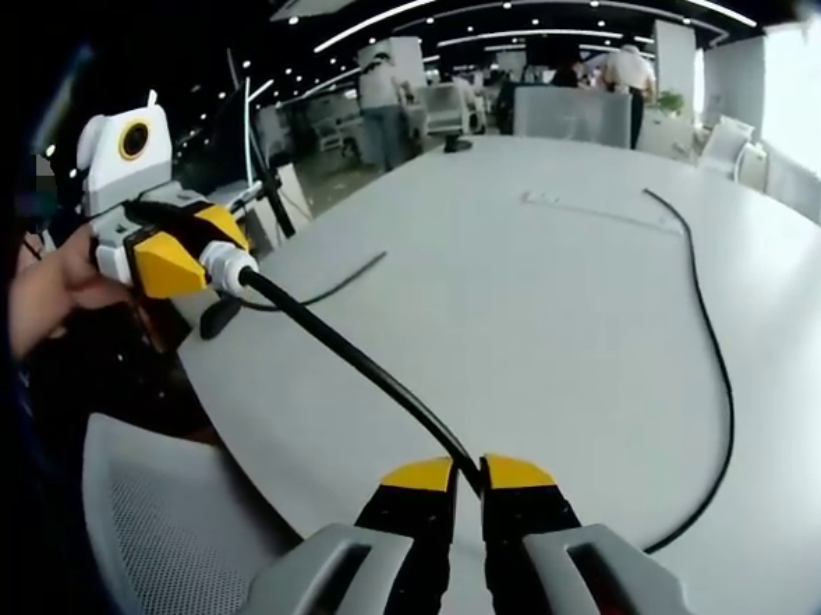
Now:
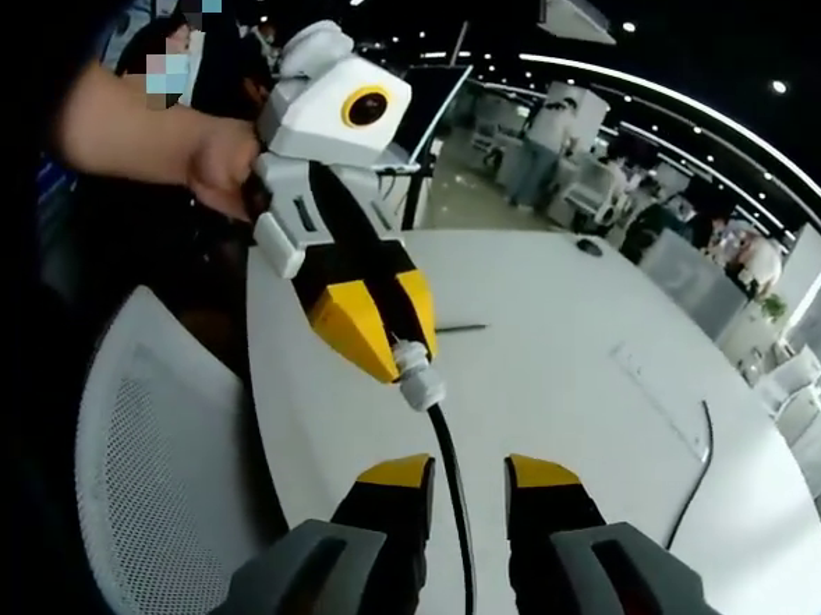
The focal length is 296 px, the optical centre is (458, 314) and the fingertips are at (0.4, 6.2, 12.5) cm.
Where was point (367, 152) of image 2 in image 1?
[158, 168]
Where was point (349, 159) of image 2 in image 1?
[148, 183]
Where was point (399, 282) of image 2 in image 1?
[197, 217]
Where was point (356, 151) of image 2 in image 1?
[149, 173]
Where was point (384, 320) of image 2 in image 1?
[183, 243]
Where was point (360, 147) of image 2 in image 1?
[150, 168]
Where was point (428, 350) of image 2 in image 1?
[236, 243]
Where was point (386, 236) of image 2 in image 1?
[187, 202]
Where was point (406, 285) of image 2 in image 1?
[204, 216]
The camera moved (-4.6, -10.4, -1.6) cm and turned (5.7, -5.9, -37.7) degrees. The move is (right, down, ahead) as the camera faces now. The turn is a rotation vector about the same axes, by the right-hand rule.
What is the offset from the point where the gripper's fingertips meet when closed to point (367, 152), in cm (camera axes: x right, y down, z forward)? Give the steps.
Same point in image 1: (158, 168)
Lens distortion: too large to triangulate
Depth by eye ≈ 15.3 cm
Right of the camera ≈ -5.5 cm
Down from the camera ≈ -9.7 cm
From the fingertips = (right, down, depth) − fingertips = (-5.5, -9.7, 15.3) − (0.4, 6.2, 12.5) = (-5.9, -15.9, 2.8) cm
Between the fingers? no
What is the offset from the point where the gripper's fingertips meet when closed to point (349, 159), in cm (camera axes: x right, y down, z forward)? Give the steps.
Same point in image 1: (148, 183)
Lens distortion: too large to triangulate
Depth by eye ≈ 15.1 cm
Right of the camera ≈ -6.5 cm
Down from the camera ≈ -9.3 cm
From the fingertips = (right, down, depth) − fingertips = (-6.5, -9.3, 15.1) − (0.4, 6.2, 12.5) = (-6.9, -15.5, 2.6) cm
Between the fingers? no
